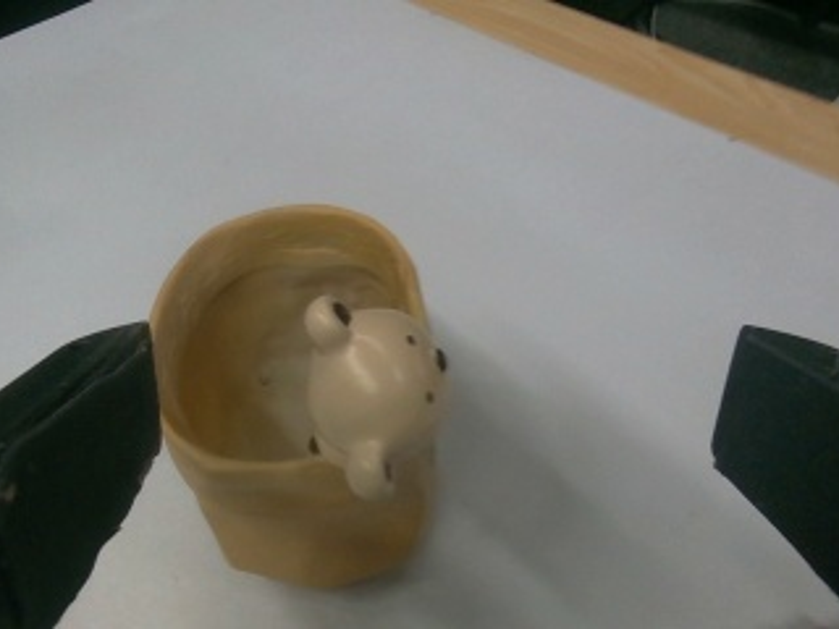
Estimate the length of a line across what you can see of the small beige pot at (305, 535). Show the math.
Physical size ≈ 10.4 cm
Edges: (274, 211), (319, 586)
Size in pixels = √((319 - 274)² + (586 - 211)²) = 378 px
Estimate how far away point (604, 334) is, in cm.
22.1
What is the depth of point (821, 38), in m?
1.525
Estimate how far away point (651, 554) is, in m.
0.173
